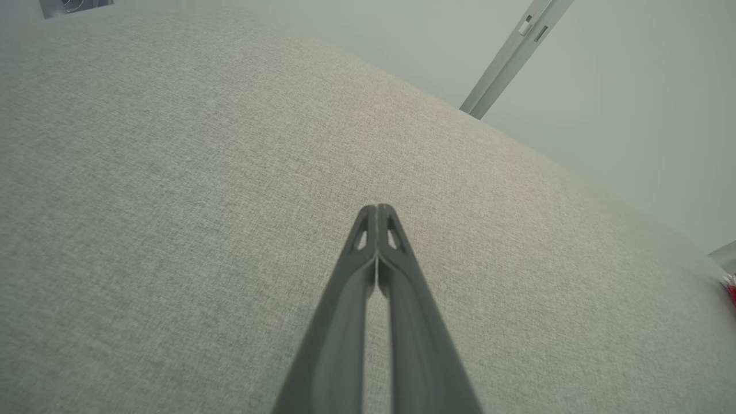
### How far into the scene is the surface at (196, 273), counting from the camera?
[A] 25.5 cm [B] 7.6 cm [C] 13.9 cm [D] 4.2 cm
[C]

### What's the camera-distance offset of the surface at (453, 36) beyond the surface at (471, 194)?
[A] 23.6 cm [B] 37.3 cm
[B]

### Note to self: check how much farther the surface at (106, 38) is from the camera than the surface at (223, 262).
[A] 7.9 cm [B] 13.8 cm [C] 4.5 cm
[A]

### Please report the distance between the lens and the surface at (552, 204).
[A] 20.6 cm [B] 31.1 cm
[B]

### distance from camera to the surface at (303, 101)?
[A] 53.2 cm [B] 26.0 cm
[B]

